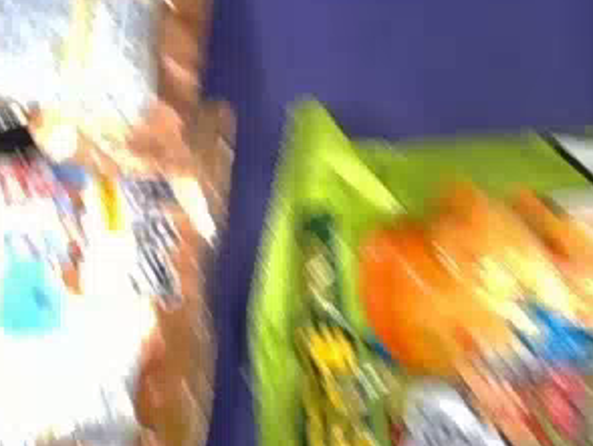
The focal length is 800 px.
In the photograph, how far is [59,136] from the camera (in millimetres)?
287

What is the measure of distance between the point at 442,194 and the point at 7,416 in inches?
7.08

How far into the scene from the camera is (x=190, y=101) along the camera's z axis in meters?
0.304

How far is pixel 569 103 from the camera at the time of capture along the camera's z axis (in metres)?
0.337

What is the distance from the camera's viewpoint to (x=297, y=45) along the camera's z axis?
35.0 centimetres

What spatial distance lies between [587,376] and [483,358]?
0.121ft

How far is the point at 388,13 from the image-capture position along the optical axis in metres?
0.350

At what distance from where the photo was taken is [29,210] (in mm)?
302

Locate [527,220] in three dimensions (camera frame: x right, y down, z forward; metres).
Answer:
(0.083, 0.000, 0.291)

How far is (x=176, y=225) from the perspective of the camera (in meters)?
0.309

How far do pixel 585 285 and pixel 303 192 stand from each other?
10.7cm

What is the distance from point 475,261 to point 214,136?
0.375 feet

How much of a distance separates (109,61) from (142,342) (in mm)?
105

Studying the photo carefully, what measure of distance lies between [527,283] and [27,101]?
18.9 centimetres

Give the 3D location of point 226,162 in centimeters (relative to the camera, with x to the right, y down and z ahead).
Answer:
(-2.9, -2.5, 32.7)

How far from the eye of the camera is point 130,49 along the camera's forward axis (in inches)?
11.74

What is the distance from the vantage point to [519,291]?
0.280 meters

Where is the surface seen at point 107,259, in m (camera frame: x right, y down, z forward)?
(-0.071, 0.014, 0.298)
